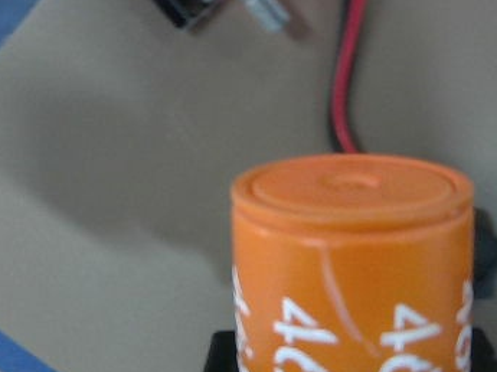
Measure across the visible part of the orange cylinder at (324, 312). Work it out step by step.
True size ≈ 4.3 cm
Opposite edges: (236, 312), (470, 312)
Apparent size = 470 - 236 = 234 px
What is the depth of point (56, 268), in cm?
18.8
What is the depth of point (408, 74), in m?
0.183
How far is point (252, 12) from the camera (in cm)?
17.6
